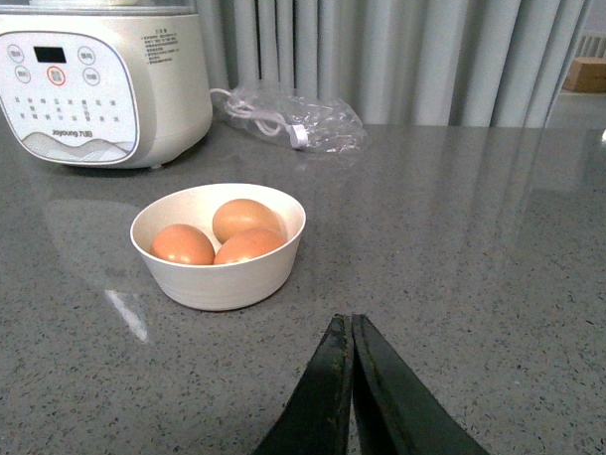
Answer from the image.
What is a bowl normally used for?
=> Holding food
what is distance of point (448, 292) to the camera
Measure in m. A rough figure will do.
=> 0.28 meters
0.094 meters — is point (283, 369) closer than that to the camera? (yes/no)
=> no
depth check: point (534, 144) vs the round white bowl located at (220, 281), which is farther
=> point (534, 144)
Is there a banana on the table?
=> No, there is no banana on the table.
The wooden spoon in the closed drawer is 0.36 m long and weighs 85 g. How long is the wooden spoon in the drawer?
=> 0.36 m
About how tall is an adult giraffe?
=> An adult giraffe is usually about 4 to 6 metres tall.
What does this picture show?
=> A white bowl of brown, egg-shaped items sits on a dark speckled surface, with a white appliance and a cord in clear plastic behind it.
